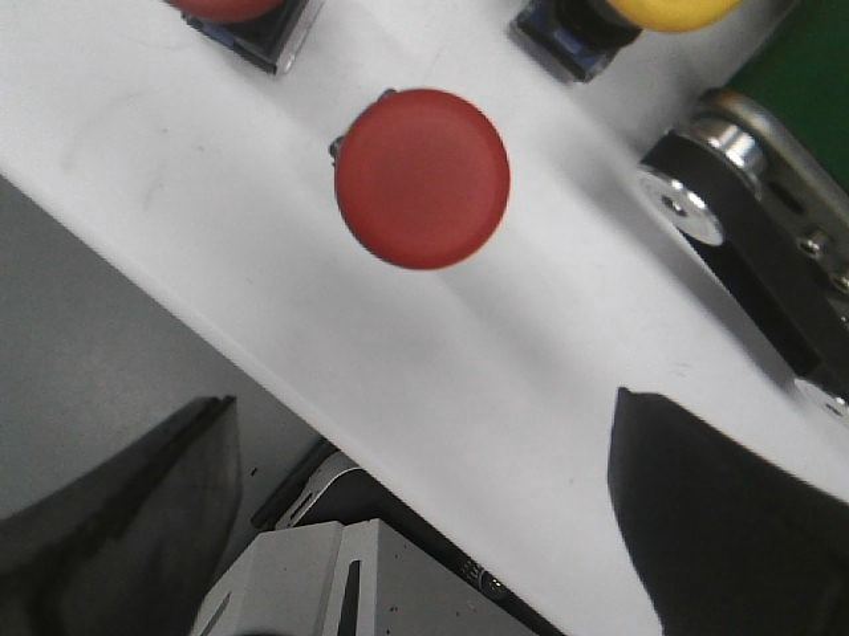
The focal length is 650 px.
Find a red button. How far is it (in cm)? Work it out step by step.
Pixel: (422, 168)
Endpoints: (422, 89), (422, 268)
Span in the image = 268 - 89 = 179 px
Actual span ~ 3.8 cm
Depth = focal length * actual span / span in the image = 650 * 3.8 / 179 = 13.8 cm
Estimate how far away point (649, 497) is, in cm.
10.3
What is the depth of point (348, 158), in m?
0.138
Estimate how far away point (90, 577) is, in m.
0.066
